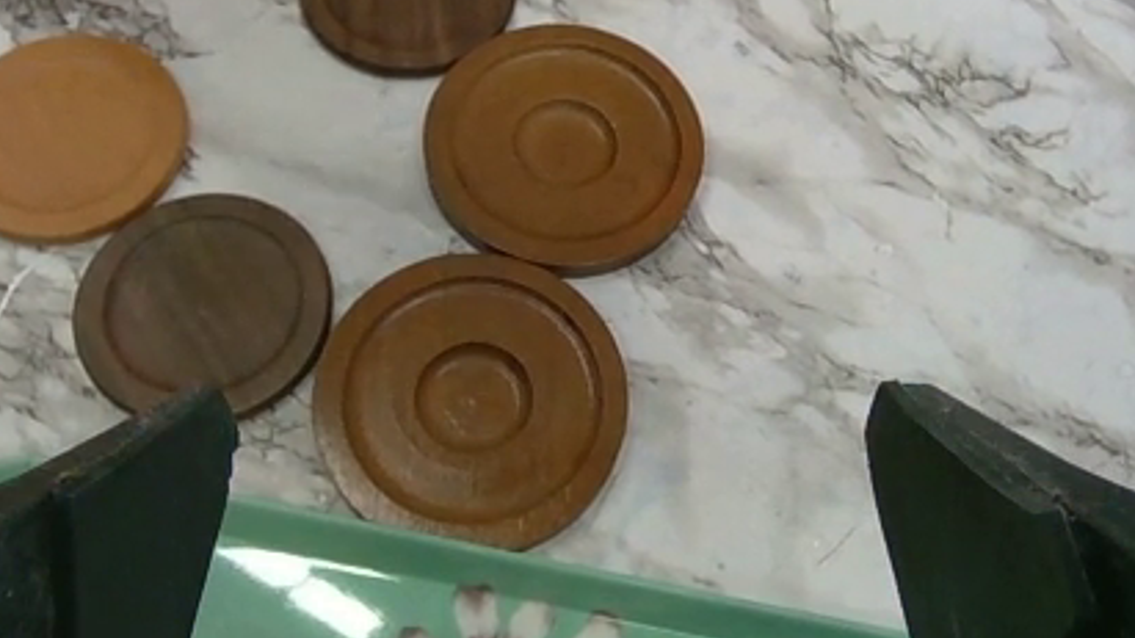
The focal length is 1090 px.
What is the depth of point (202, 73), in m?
0.43
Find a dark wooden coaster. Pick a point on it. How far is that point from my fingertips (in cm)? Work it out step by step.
Where the fingertips would meet: pixel (549, 404), depth ~ 14.9 cm
Dark wooden coaster: pixel (468, 396), depth ~ 38.4 cm
Forward = object depth - fingertip depth = 38.4 - 14.9 = 23.5 cm
Right of the fingertips ~ -3.9 cm
Down from the fingertips ~ 2.6 cm
Distance = sqrt(forward**2 + right**2 + down**2) = sqrt(23.5**2 + (-3.9)**2 + 2.6**2) = 24.0 cm
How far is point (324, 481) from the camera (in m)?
0.37
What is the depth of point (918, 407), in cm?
13.0
